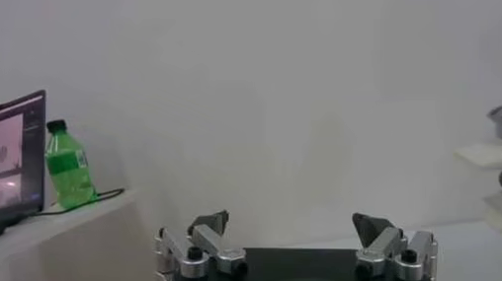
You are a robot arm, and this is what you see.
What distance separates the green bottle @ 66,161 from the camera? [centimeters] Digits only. 59.5
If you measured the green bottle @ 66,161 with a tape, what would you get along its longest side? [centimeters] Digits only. 16.3
